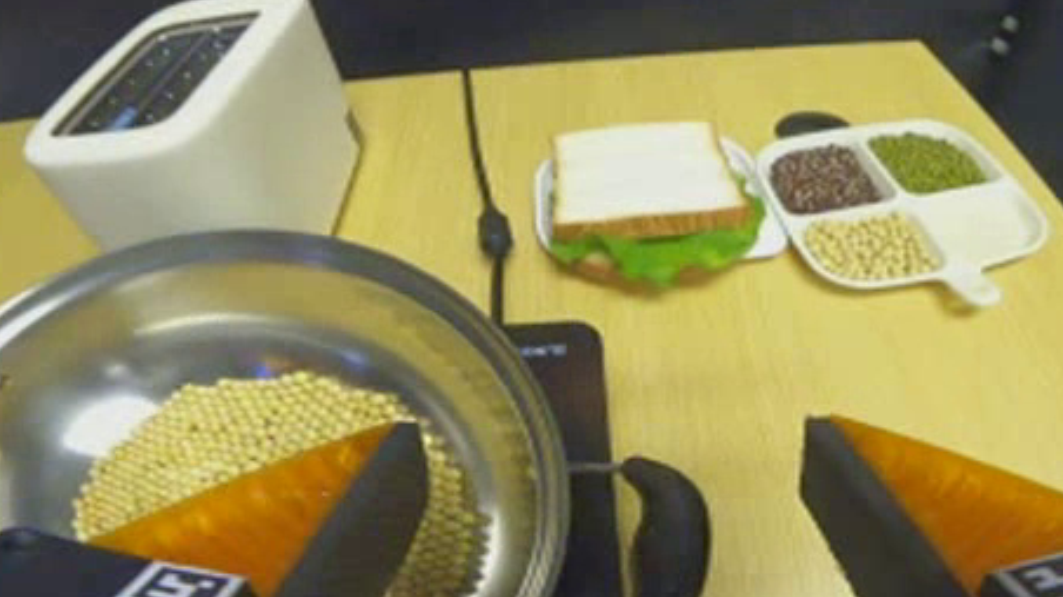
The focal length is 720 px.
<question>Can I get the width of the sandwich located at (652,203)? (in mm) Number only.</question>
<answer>99</answer>
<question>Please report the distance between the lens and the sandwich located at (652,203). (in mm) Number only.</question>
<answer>332</answer>
